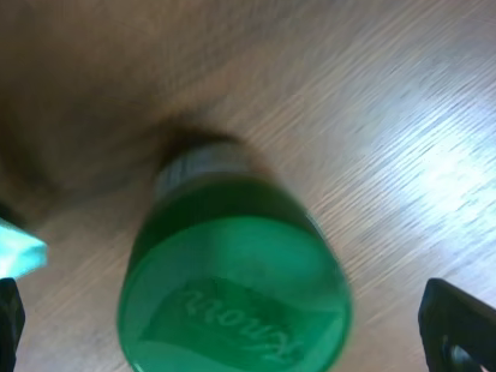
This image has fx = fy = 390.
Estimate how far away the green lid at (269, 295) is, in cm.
10.5
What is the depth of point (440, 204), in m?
0.20
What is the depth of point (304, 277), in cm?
10.4
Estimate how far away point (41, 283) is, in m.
0.19
